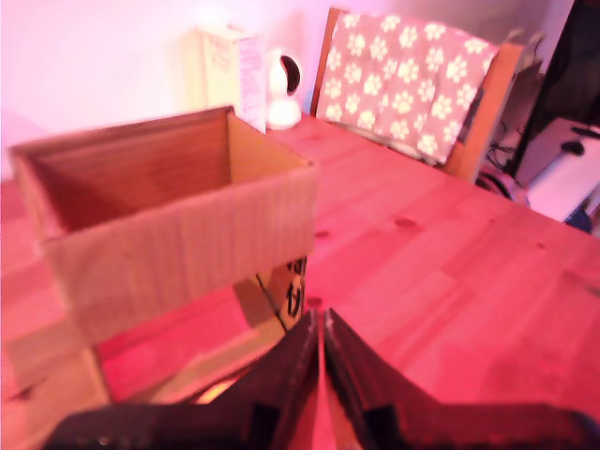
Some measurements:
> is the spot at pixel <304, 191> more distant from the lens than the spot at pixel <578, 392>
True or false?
False.
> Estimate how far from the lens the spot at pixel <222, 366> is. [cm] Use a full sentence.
The z-distance from the camera to the spot at pixel <222, 366> is 32.8 centimeters.
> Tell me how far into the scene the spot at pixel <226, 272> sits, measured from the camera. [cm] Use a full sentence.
The distance between the camera and the spot at pixel <226, 272> comes out to 25.2 centimeters.
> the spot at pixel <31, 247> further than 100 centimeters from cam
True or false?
False.
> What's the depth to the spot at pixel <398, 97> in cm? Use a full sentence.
Along the camera's viewing axis, the spot at pixel <398, 97> is 66.9 centimeters out.
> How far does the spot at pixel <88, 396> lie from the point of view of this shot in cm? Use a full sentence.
As far as I can tell, the spot at pixel <88, 396> is 31.2 centimeters from the camera.
